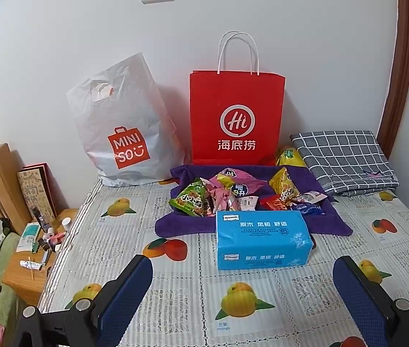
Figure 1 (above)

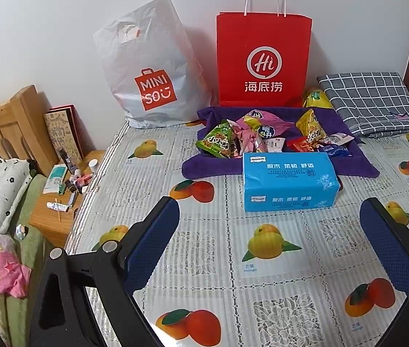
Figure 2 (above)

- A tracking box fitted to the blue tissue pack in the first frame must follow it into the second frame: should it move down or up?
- up
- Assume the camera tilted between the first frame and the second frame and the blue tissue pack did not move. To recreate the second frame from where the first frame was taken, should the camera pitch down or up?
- down
